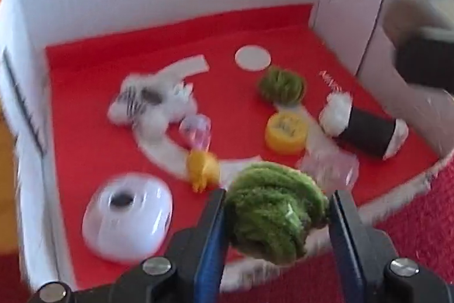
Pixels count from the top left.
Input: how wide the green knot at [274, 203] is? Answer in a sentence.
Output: That'd be about 0.031 meters.
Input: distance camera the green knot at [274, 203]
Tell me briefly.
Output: Somewhere near 0.114 meters.
